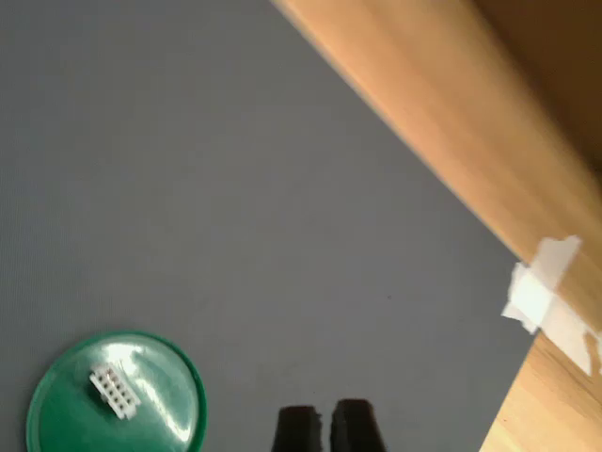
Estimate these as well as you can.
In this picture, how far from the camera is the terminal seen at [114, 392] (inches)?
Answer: 11.6 in
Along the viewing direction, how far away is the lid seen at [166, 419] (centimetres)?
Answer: 30.3 cm
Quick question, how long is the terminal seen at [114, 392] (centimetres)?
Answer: 3.2 cm
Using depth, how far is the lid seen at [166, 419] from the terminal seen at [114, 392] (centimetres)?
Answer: 3.1 cm
